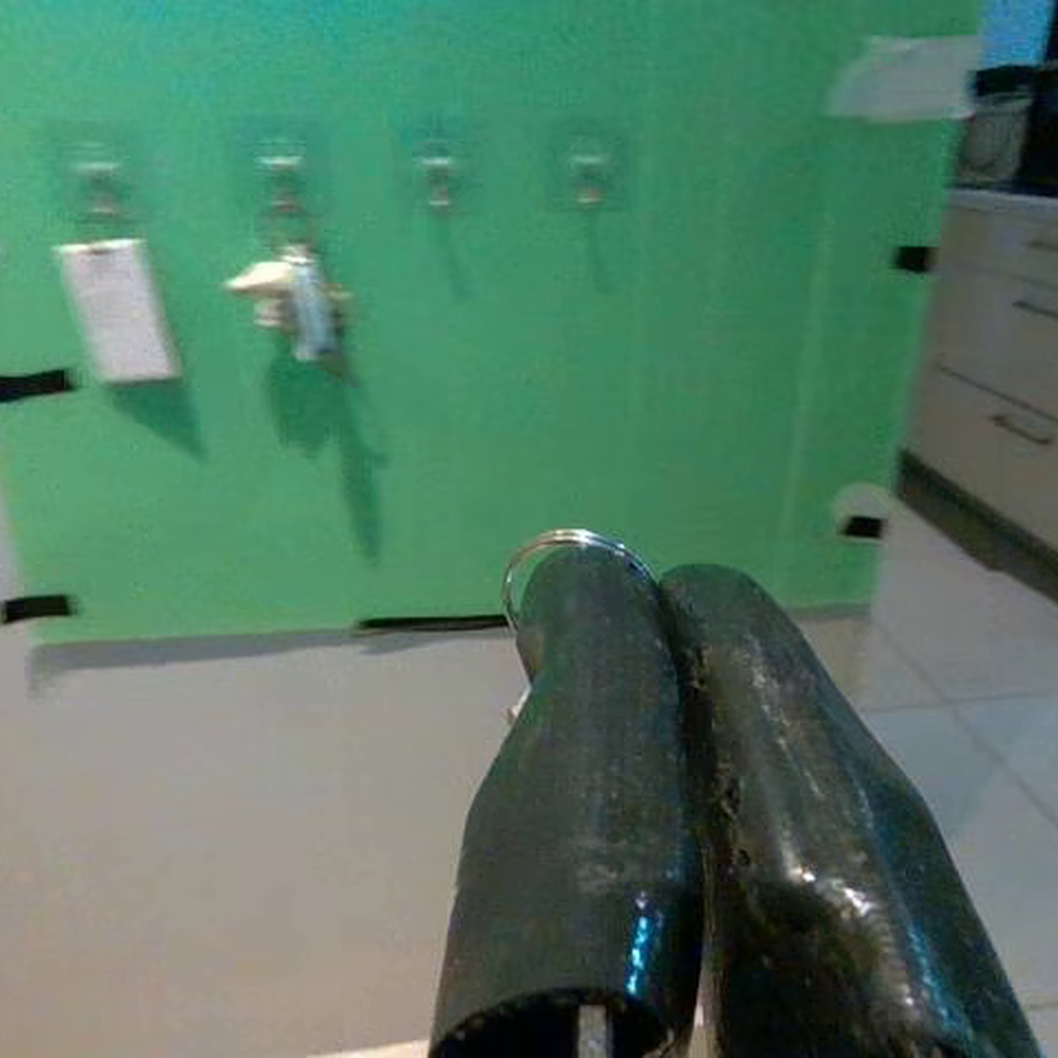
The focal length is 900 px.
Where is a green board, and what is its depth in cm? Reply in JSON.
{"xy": [668, 364], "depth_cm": 55.0}
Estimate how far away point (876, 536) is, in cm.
62.4
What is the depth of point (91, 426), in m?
0.52
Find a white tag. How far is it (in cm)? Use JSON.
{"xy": [106, 274], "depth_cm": 47.7}
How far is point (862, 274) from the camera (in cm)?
54.3
